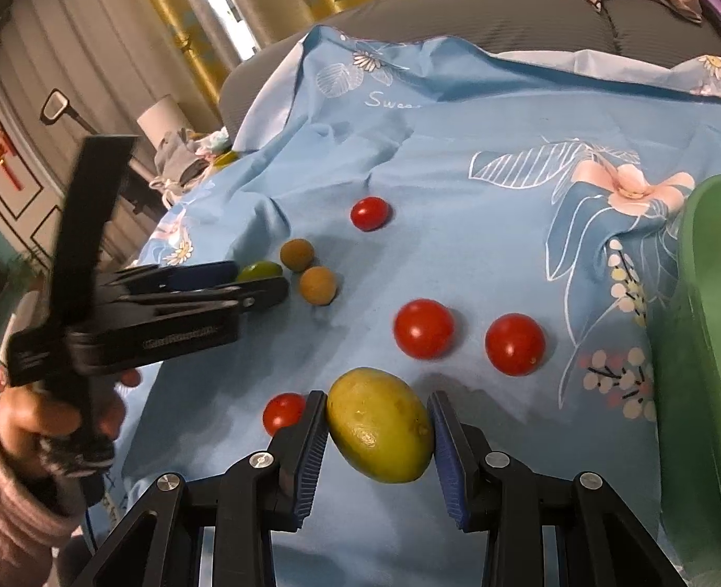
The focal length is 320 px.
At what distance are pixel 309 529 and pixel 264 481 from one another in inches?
3.31

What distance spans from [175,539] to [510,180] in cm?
25.8

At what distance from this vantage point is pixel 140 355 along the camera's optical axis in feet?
0.355

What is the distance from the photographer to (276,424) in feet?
0.487

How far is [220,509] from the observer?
5.6 centimetres

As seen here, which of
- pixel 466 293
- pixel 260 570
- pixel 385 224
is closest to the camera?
pixel 260 570

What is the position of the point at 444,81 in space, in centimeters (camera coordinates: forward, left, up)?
(38.3, -11.6, 31.0)

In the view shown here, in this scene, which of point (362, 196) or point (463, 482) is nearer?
point (463, 482)

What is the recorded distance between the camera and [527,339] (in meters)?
0.125

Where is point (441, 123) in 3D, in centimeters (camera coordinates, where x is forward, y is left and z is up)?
(34.3, -9.4, 20.8)

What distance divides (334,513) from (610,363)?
139mm

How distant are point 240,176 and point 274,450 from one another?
17.20 inches

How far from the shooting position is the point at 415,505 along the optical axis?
11.6cm

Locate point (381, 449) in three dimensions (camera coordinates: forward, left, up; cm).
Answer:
(8.9, -0.6, -4.7)

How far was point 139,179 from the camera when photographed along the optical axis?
1.053m

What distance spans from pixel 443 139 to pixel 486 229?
15.1 cm

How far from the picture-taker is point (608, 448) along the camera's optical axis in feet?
0.262

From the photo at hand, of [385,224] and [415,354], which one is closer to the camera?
[415,354]

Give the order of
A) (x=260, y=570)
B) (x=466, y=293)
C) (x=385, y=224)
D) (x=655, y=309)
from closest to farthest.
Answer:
(x=260, y=570) < (x=655, y=309) < (x=466, y=293) < (x=385, y=224)

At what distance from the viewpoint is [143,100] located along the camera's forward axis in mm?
930

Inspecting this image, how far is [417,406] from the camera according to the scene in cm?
10.0

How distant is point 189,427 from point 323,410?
145mm

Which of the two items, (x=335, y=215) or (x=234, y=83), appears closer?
(x=335, y=215)
